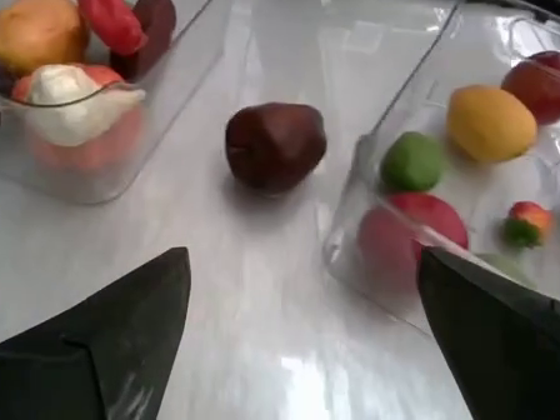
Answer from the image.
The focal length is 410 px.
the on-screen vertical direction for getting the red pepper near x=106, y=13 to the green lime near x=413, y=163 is down
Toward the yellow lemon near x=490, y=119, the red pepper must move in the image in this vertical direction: down.
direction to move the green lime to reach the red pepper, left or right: left
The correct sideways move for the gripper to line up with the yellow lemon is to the right.
